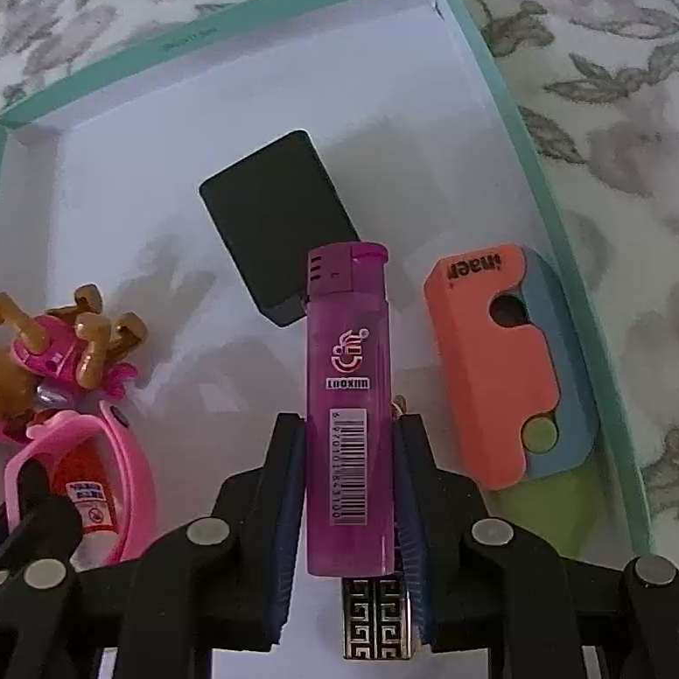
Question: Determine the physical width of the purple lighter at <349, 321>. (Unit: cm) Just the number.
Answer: 2.0

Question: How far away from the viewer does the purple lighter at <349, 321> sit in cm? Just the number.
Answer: 13.0

